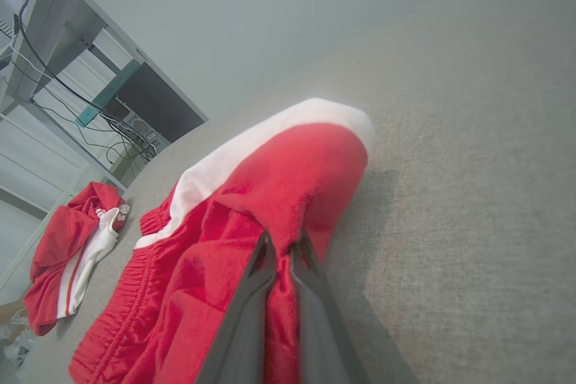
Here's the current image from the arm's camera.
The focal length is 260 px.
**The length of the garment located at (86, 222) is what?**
19.4 cm

